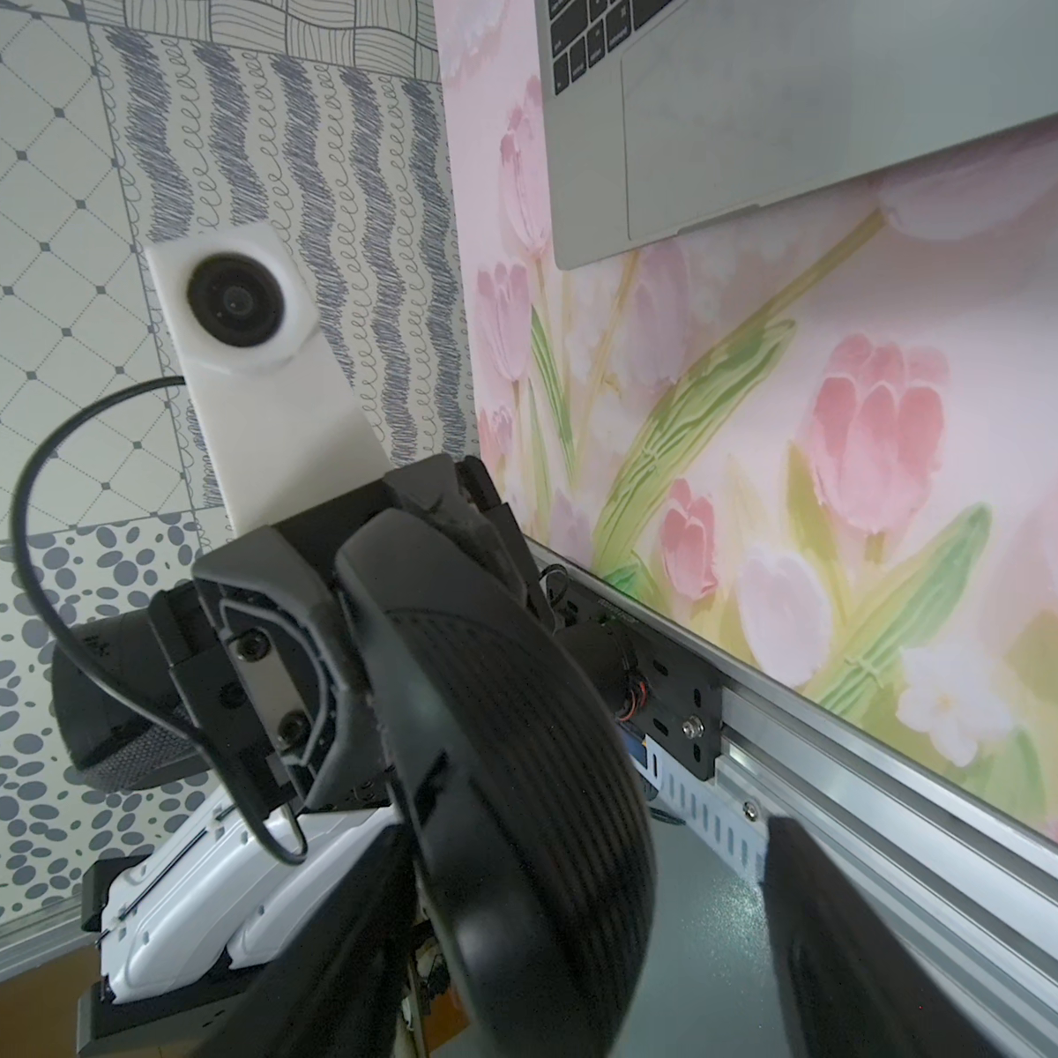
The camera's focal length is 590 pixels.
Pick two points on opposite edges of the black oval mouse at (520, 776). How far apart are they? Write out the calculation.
True size ≈ 3.1 cm
Edge pixels: (404, 810), (621, 748)
Size in pixels = √((621 - 404)² + (810 - 748)²) = 226 px
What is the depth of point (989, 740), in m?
0.220
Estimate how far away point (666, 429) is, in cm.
34.7
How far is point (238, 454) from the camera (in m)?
0.169
